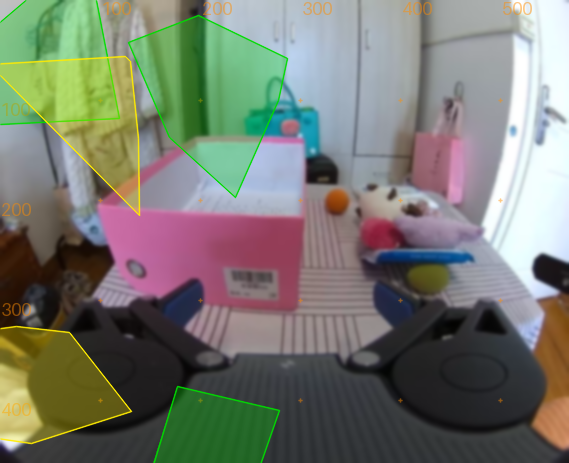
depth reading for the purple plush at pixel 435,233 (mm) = 262
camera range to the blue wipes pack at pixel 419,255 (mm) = 261
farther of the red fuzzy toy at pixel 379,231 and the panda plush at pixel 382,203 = panda plush
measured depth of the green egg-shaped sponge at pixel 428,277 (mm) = 264
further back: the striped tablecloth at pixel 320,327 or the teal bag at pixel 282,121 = teal bag
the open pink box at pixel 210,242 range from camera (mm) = 217
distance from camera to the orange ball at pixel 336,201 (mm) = 431
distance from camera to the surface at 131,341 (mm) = 60
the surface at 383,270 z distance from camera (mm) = 315
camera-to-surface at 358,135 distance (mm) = 1243
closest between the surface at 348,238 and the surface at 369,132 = surface at 348,238
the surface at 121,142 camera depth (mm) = 1168
